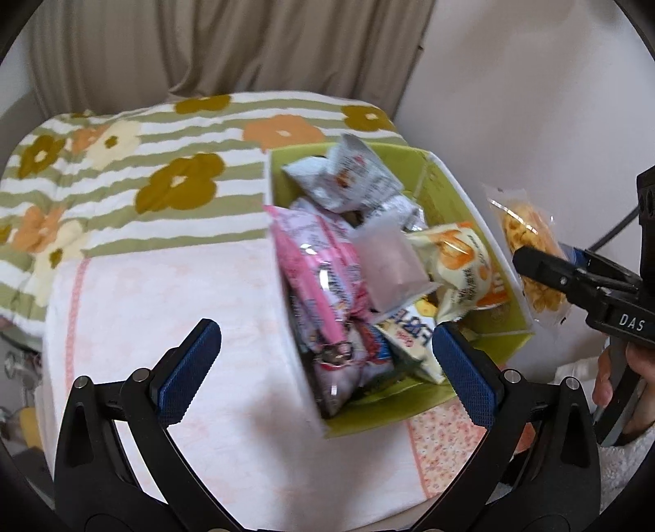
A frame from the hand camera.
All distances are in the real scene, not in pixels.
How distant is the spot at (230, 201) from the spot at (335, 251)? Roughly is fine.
About 54 centimetres.
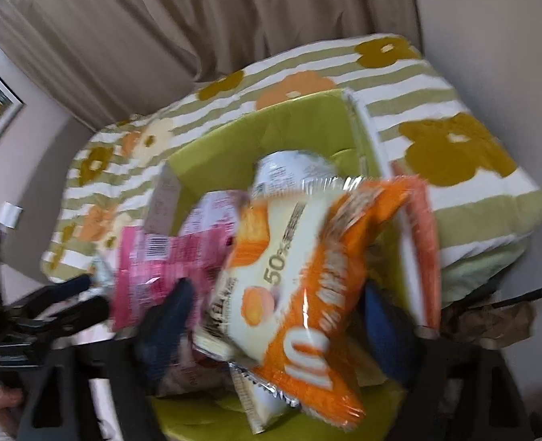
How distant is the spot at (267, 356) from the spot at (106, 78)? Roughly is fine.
About 176 centimetres.
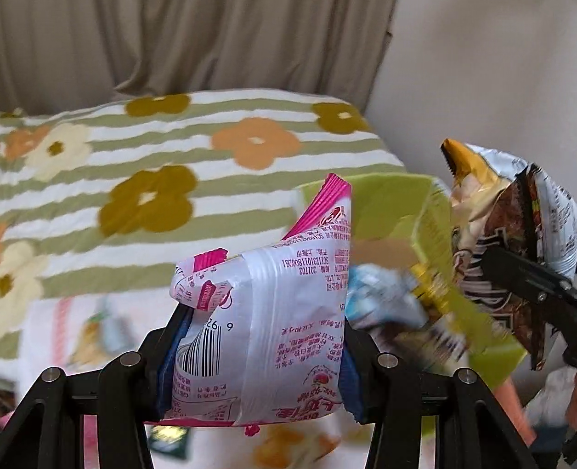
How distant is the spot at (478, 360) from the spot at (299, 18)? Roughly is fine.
About 135 centimetres.
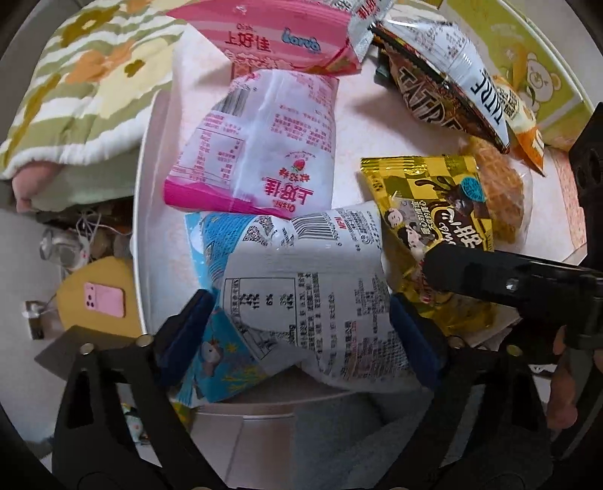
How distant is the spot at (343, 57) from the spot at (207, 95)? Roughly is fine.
About 11 centimetres.
